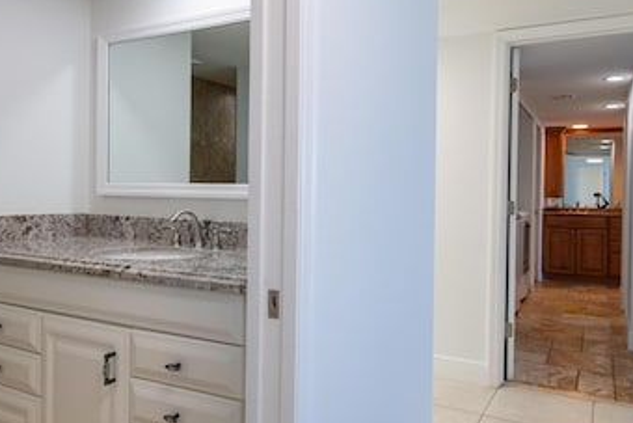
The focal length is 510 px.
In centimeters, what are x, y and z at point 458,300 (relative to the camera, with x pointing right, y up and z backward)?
(86, -53, -302)

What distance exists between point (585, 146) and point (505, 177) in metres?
5.31

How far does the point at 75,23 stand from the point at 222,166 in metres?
1.04

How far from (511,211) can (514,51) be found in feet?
3.10

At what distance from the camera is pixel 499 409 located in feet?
8.55

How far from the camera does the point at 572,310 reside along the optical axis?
4.82 meters

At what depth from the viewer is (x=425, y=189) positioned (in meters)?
1.65

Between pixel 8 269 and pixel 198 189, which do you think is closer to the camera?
pixel 8 269

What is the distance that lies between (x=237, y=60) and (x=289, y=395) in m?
1.44

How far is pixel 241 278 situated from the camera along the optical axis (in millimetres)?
1295

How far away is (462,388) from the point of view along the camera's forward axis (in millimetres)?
2886

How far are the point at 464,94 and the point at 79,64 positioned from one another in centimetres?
204

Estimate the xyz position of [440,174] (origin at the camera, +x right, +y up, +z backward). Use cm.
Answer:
(77, 23, -307)

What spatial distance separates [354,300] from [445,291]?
197 cm

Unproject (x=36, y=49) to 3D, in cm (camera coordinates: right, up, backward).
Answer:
(-120, 71, -233)

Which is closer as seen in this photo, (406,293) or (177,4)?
(406,293)

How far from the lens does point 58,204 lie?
246 centimetres

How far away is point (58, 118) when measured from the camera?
95.6 inches

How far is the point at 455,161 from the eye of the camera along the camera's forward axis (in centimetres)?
299

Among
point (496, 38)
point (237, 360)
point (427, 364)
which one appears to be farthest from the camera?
point (496, 38)

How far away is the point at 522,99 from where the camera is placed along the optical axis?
190 inches

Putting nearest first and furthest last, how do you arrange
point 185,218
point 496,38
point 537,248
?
point 185,218, point 496,38, point 537,248
